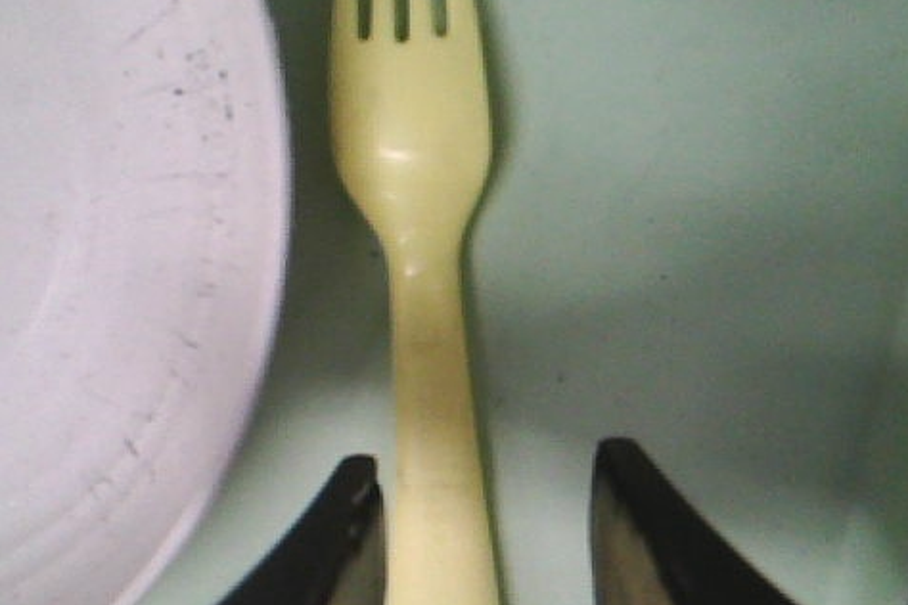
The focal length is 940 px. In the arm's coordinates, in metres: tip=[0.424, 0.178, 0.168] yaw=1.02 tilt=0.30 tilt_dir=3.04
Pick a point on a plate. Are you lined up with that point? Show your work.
Plate: at (81, 152)
Going straight down, the gripper lands at: (542, 418)
Offset right in the image ≈ -0.076 m
Offset up in the image ≈ 0.049 m
Image right, in the arm's axes = (cos(yaw), sin(yaw)) = (cos(1.02), sin(1.02)) = (0.523, 0.852)
Image up, in the arm's axes = (-sin(yaw), cos(yaw)) = (-0.852, 0.523)
Move = offset right × image right + offset up × image up = -0.076 × (0.523, 0.852) + 0.049 × (-0.852, 0.523) = (-0.081, -0.039) m
Target = tip + move = (0.424, 0.178) + (-0.081, -0.039) = (0.343, 0.139) m
Length of the move = √((-0.081)² + (-0.039)²) = 0.090 m
Lined up (within 0.02 m)? 0.090 ≥ 0.02, so no
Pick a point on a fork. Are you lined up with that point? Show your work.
Fork: at (408, 92)
Going straight down, the gripper lands at: (542, 418)
Offset right in the image ≈ -0.020 m
Offset up in the image ≈ 0.057 m
Image right, in the arm's axes = (cos(yaw), sin(yaw)) = (cos(1.02), sin(1.02)) = (0.523, 0.852)
Image up, in the arm's axes = (-sin(yaw), cos(yaw)) = (-0.852, 0.523)
Move = offset right × image right + offset up × image up = -0.020 × (0.523, 0.852) + 0.057 × (-0.852, 0.523) = (-0.059, 0.013) m
Target = tip + move = (0.424, 0.178) + (-0.059, 0.013) = (0.365, 0.191) m
Length of the move = √((-0.059)² + 0.013²) = 0.060 m
Lined up (within 0.02 m)? 0.060 ≥ 0.02, so no
